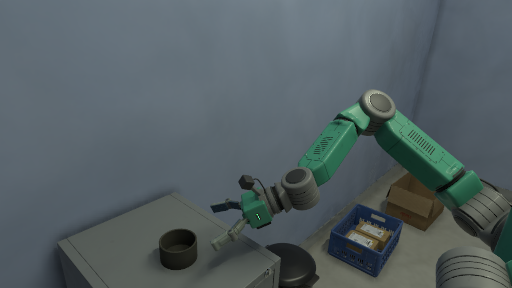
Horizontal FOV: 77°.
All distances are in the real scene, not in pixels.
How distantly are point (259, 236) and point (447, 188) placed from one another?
893 millimetres

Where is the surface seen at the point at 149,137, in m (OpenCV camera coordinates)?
(-0.298, -0.018, 0.899)

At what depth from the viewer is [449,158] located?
2.703 ft

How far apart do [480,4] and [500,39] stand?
11.82 inches

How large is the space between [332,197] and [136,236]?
1.454m

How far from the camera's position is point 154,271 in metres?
0.700

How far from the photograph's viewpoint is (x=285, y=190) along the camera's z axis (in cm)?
69.3

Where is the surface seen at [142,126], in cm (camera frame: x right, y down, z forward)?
(-30.8, -4.7, 87.2)

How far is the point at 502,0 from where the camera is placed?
2.311 m

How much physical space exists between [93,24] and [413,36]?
7.376 ft

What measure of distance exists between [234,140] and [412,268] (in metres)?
1.383

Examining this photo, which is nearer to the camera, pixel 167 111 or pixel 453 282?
pixel 453 282

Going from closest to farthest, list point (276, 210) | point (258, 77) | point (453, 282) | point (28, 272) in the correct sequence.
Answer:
point (453, 282) → point (276, 210) → point (28, 272) → point (258, 77)

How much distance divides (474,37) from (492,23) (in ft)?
0.451

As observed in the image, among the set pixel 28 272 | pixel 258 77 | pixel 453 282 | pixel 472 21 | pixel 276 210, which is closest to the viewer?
pixel 453 282

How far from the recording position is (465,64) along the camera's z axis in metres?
2.556

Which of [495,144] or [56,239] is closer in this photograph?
[56,239]

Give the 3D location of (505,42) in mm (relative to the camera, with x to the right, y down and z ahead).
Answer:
(1831, -745, 2359)

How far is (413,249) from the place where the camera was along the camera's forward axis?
1.989 metres

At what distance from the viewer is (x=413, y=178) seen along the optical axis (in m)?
2.500

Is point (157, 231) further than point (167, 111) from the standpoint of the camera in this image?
No

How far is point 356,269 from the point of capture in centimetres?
181.0

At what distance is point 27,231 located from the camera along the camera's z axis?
2.389 ft
